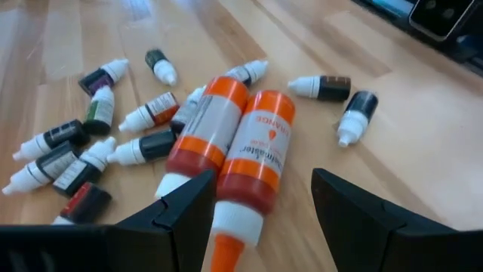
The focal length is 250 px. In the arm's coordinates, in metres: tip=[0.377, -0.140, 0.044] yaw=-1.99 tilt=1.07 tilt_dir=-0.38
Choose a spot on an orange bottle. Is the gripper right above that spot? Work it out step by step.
Orange bottle: pixel (247, 185)
Spot straight below the gripper: (266, 203)
Gap right in the picture ≈ -0.008 m
Gap up in the picture ≈ 0.006 m
Picture right, in the arm's axes = (cos(yaw), sin(yaw)) = (cos(-1.99), sin(-1.99)) = (-0.407, -0.913)
Picture up, in the arm's axes = (-sin(yaw), cos(yaw)) = (0.913, -0.407)
Move = gap right × picture right + gap up × picture up = -0.008 × (-0.407, -0.913) + 0.006 × (0.913, -0.407) = (0.009, 0.005) m
Target = tip + move = (0.377, -0.140) + (0.009, 0.005) = (0.386, -0.135) m
Length of the move = √(0.009² + 0.005²) = 0.010 m
Lined up (within 0.02 m)? 0.010 < 0.02, so yes
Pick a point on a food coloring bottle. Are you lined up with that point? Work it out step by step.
Food coloring bottle: pixel (201, 146)
Spot straight below the gripper: (266, 203)
Gap right in the picture ≈ -0.035 m
Gap up in the picture ≈ 0.032 m
Picture right, in the arm's axes = (cos(yaw), sin(yaw)) = (cos(-1.99), sin(-1.99)) = (-0.407, -0.913)
Picture up, in the arm's axes = (-sin(yaw), cos(yaw)) = (0.913, -0.407)
Move = gap right × picture right + gap up × picture up = -0.035 × (-0.407, -0.913) + 0.032 × (0.913, -0.407) = (0.043, 0.019) m
Target = tip + move = (0.377, -0.140) + (0.043, 0.019) = (0.420, -0.121) m
Length of the move = √(0.043² + 0.019²) = 0.047 m
Lined up (within 0.02 m)? 0.047 ≥ 0.02, so no
